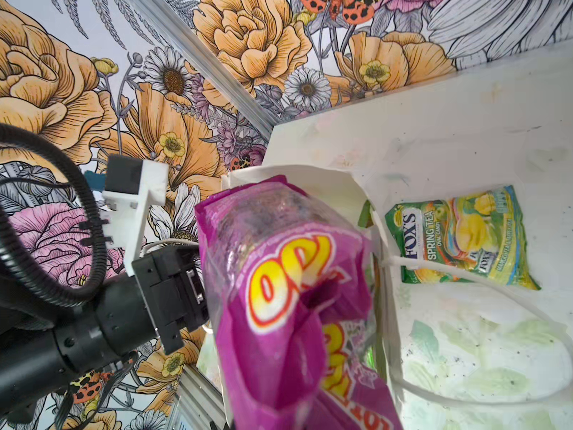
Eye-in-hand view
Question: How far would I have to move to get from the spot at 110,219 to the spot at 477,238 in a straight line? (Unit: m)
Answer: Going straight from the spot at 110,219 to the spot at 477,238 covers 0.430 metres.

Question: Of the spot at 22,390 and the spot at 34,249, which is a longer way from the camera?
Answer: Looking at the spot at 22,390 and the spot at 34,249, the one further back is the spot at 34,249.

Question: Quick check: how far is the spot at 48,330 from the spot at 47,330? (Unit: m)
Answer: The spot at 48,330 and the spot at 47,330 sit about 0.001 metres from each other.

Question: How far away from the viewer does the spot at 477,238 sit? (Unit: m)
Answer: By my estimate, the spot at 477,238 is 0.347 metres from the camera.

Question: When you look at this picture and think about how far things are from the camera, which would you say is nearer, the spot at 48,330 or the spot at 110,219?
Answer: Checking the spot at 48,330 against the spot at 110,219, the one with less depth is the spot at 48,330.

